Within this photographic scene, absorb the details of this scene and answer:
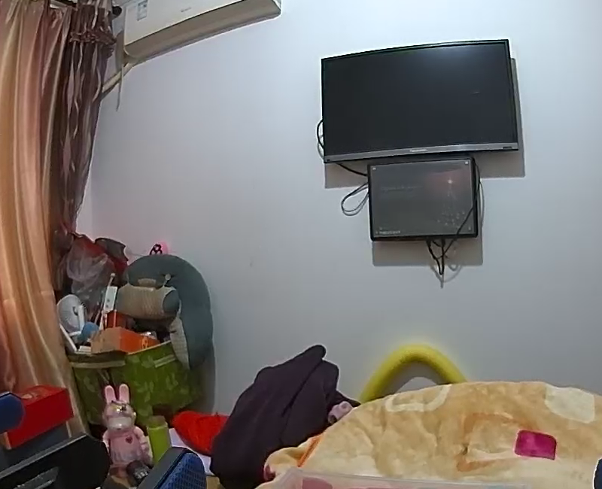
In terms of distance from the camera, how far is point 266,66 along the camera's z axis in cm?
196.8

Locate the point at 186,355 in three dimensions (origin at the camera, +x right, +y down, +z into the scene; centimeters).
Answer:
(-49.2, 44.4, 187.9)

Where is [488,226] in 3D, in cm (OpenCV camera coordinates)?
(68.0, -8.1, 161.3)

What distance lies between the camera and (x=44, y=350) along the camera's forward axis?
1737 millimetres

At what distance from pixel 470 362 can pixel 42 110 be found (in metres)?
2.272

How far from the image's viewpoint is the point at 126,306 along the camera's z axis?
198.4cm

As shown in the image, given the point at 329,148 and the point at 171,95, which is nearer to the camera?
the point at 329,148

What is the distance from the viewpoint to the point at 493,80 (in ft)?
5.038

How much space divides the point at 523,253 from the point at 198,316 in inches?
52.64

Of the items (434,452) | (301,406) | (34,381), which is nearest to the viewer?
(434,452)

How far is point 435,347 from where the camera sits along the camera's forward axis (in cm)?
169.1

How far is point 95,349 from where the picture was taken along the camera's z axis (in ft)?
5.502

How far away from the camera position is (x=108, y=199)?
2313mm

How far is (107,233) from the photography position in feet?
7.582

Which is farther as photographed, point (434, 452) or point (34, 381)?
point (34, 381)

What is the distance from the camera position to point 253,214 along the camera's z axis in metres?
1.982

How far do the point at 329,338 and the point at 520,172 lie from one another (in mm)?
988

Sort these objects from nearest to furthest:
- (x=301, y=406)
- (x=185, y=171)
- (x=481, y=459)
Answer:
(x=481, y=459), (x=301, y=406), (x=185, y=171)

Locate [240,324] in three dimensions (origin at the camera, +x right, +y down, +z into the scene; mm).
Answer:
(-269, 341, 2012)

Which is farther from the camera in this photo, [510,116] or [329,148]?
[329,148]

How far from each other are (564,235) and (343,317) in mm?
913

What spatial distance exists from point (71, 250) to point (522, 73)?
2125mm

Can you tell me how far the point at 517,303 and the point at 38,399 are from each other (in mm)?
1632
